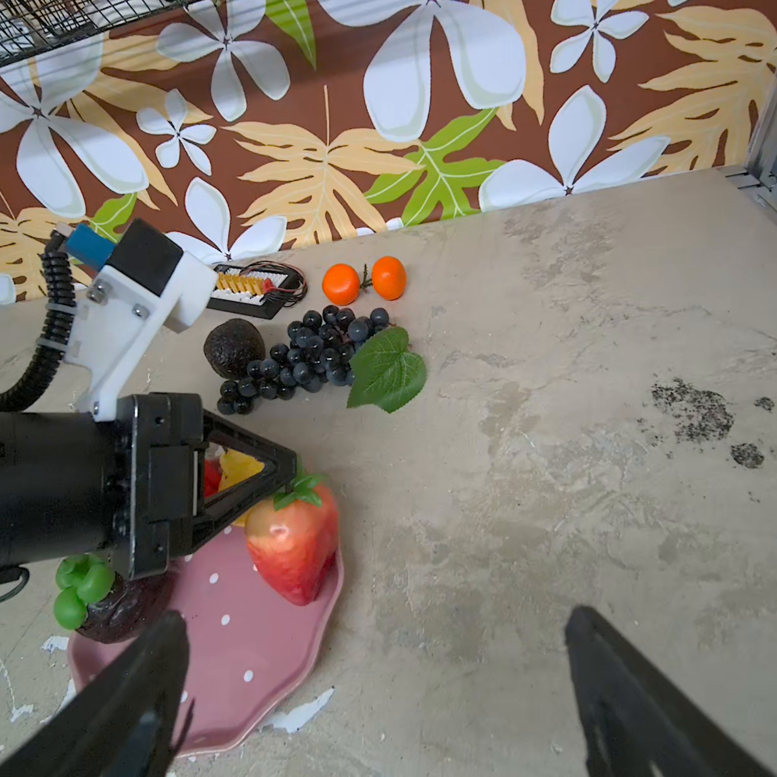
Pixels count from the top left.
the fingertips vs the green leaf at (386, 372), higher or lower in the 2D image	lower
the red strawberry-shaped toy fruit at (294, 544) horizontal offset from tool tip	left: 1.8 inches
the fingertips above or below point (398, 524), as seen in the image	below
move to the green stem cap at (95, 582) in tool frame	left: 6.6 inches, then down: 5.0 inches, then forward: 4.9 inches
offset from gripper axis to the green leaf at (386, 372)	right: 0.4 inches, then down: 2.9 inches
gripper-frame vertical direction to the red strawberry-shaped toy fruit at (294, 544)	down
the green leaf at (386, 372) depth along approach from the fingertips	11.5 inches
